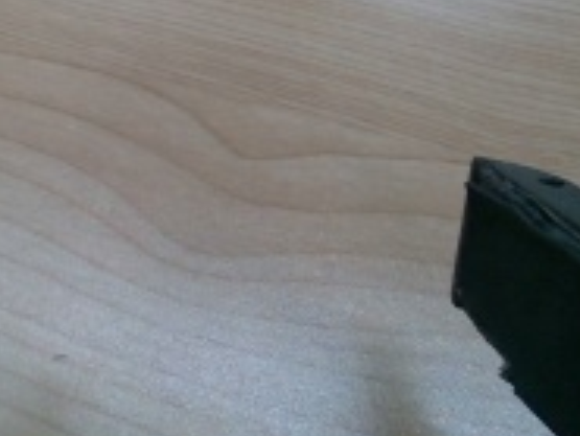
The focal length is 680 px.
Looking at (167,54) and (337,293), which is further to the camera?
(167,54)

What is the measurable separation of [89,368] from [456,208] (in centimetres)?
8.0

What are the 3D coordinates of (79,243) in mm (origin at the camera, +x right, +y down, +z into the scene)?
(-43, 5, 136)

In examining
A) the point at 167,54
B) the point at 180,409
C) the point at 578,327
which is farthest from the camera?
the point at 167,54

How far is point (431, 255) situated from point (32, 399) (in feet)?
0.266

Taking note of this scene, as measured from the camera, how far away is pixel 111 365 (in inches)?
4.94

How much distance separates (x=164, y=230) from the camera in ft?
0.457

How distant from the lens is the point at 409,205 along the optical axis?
0.487 ft

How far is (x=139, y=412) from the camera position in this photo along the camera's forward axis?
122 millimetres

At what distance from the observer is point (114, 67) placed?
158mm

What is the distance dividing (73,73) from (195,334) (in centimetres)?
7.1

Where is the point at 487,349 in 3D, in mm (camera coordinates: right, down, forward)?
(34, 23, 136)

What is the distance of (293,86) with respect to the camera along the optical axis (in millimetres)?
160

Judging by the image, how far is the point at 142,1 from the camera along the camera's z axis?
0.554 ft

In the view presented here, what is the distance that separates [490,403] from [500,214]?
0.173 feet

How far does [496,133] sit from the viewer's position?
0.523 feet

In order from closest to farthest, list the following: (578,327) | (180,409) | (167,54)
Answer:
(578,327), (180,409), (167,54)

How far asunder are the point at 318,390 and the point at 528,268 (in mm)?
54

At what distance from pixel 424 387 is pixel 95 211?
7.1 centimetres

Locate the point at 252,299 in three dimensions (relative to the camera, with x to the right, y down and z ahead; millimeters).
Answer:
(-8, 16, 135)

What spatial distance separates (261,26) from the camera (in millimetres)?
168

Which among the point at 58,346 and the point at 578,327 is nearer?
the point at 578,327
